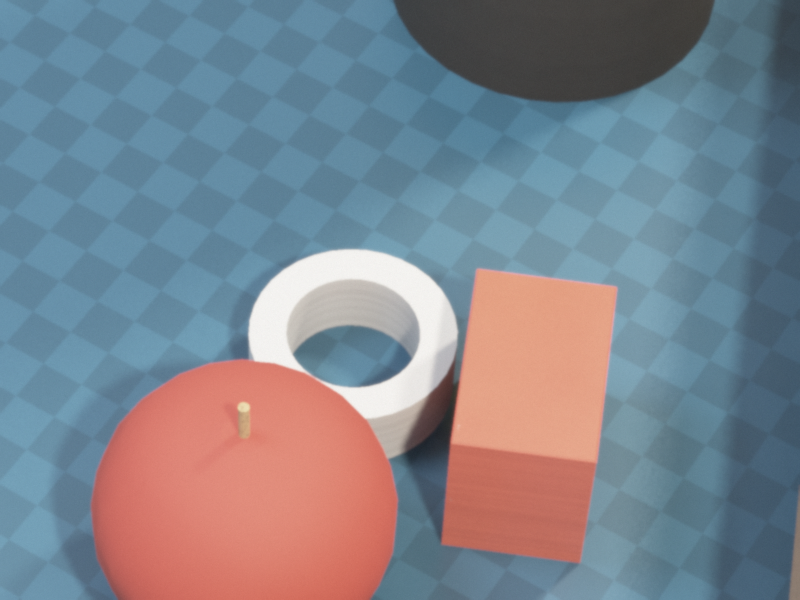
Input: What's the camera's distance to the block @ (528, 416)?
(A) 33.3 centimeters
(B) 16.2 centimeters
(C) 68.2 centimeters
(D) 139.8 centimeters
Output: (C)
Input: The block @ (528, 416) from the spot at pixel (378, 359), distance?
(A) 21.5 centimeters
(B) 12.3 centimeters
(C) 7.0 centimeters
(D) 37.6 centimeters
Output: (C)
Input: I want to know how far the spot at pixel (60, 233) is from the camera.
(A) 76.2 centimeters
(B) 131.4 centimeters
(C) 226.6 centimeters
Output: (A)
